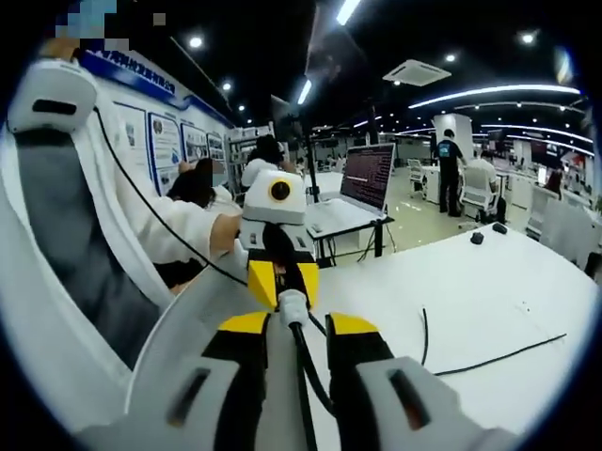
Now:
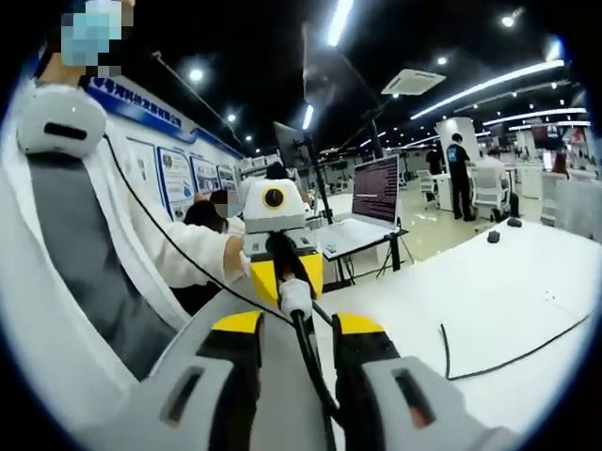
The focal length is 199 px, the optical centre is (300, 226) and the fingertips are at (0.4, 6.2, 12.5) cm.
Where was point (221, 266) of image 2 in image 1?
[207, 243]
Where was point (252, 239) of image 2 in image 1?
[248, 227]
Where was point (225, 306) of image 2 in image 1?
[210, 285]
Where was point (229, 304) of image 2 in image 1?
[214, 284]
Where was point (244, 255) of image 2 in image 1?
[240, 245]
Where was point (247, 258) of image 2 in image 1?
[244, 251]
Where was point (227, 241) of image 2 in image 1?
[215, 219]
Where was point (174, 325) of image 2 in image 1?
[156, 301]
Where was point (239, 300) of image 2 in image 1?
[223, 276]
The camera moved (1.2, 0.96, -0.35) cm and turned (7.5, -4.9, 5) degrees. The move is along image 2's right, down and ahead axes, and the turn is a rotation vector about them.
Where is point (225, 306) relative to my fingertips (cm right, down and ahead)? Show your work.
Same point in image 1: (210, 285)
Lens distortion: too large to triangulate
Depth by eye ≈ 27.4 cm
Right of the camera ≈ -11.7 cm
Down from the camera ≈ 12.4 cm
Offset = (right, down, depth) - fingertips = (-11.7, 12.4, 27.4) - (0.4, 6.2, 12.5) = (-12.1, 6.2, 14.9) cm
Is that point where the fingertips would close? no
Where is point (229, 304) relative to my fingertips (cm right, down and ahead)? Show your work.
Same point in image 1: (214, 284)
Lens distortion: too large to triangulate
Depth by eye ≈ 28.4 cm
Right of the camera ≈ -11.4 cm
Down from the camera ≈ 12.4 cm
Offset = (right, down, depth) - fingertips = (-11.4, 12.4, 28.4) - (0.4, 6.2, 12.5) = (-11.8, 6.2, 15.9) cm
Is that point where the fingertips would close? no
